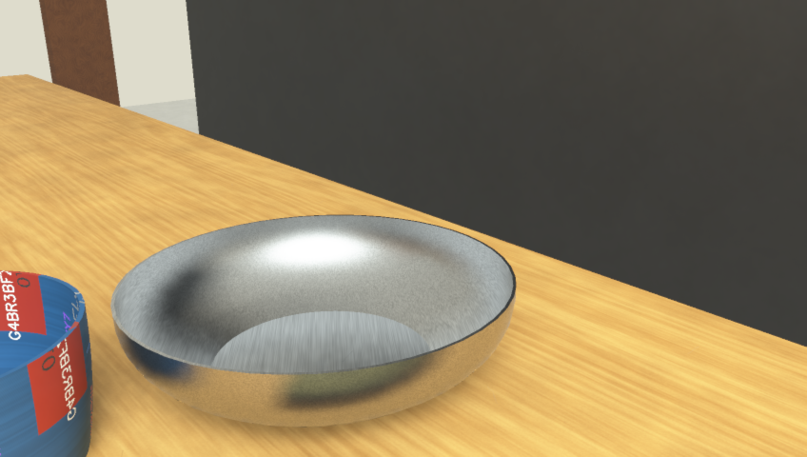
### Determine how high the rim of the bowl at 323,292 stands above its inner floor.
4.1 cm.

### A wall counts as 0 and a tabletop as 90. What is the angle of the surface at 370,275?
52°.

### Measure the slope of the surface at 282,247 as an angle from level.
69°.

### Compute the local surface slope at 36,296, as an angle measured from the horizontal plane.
88°.

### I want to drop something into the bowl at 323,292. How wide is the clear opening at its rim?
16.9 cm.

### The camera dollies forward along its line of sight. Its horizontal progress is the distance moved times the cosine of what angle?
19°.

